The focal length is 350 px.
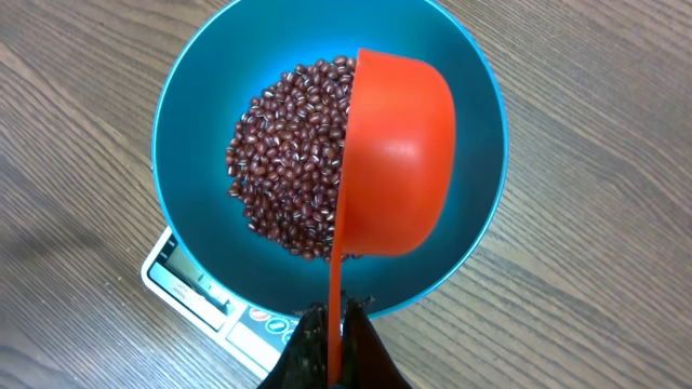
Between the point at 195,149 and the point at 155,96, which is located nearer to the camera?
the point at 195,149

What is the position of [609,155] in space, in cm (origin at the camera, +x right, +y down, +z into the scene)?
(19.6, -2.8, 25.6)

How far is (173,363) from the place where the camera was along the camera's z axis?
0.258 meters

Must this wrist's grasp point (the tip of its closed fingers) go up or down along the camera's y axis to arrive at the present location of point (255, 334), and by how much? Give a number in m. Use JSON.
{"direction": "down", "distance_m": 0.062}

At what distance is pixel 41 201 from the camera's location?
0.273 metres

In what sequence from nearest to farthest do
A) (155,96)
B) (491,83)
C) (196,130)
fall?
(491,83), (196,130), (155,96)

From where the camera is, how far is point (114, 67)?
0.280m

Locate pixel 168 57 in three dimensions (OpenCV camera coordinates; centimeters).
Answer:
(-14.0, -10.8, 27.8)

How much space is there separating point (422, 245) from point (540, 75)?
174 mm

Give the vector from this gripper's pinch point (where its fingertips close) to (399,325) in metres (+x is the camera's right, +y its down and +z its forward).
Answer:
(0.041, 0.061, 0.158)

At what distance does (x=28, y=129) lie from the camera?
279 mm

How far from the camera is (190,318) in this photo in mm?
245

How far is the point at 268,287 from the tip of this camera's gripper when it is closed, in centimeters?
9.1

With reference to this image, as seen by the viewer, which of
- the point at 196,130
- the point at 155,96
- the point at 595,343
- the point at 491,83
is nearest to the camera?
the point at 491,83

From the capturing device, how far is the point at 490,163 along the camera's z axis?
16.4cm

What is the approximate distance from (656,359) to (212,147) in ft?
1.082

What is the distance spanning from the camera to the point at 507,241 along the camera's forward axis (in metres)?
0.254

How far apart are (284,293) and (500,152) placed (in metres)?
0.123

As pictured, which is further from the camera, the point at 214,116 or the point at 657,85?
the point at 657,85

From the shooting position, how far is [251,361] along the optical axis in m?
0.241

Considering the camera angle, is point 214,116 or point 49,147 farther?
point 49,147

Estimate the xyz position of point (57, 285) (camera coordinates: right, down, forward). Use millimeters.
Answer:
(-219, 71, 267)

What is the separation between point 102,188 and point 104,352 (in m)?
0.124

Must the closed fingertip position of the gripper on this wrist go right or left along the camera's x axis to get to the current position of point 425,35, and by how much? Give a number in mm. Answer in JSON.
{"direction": "right", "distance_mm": 42}

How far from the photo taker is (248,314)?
24.1cm

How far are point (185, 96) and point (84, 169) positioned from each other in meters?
0.160

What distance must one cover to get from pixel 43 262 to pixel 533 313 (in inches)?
14.57
